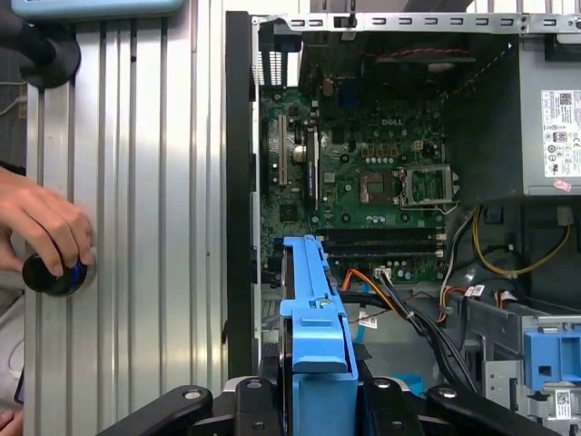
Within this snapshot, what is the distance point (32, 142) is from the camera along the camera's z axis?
0.466 m

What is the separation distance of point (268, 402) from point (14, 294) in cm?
79.8

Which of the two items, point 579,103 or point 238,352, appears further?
point 579,103

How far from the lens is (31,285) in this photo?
1.339ft

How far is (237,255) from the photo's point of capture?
0.291 m

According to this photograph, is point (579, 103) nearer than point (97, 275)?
Yes

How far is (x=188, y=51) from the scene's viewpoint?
1.556 feet

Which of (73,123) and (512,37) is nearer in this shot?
(512,37)

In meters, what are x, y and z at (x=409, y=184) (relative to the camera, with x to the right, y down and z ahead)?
(0.150, -0.046, 0.445)

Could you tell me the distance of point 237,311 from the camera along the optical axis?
0.290 metres

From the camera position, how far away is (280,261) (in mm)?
435

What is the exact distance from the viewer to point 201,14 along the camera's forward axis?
0.477m

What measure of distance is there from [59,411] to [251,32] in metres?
0.503

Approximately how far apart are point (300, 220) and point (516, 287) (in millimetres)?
279

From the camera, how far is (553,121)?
1.033 ft

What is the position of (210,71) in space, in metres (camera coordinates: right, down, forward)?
(-0.103, -0.199, 0.475)

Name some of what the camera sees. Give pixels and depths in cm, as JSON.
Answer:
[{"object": "green board", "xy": [363, 182], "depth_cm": 44.9}, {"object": "ribbed tabletop", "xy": [136, 182], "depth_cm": 46.7}]

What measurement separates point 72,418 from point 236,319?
335 mm
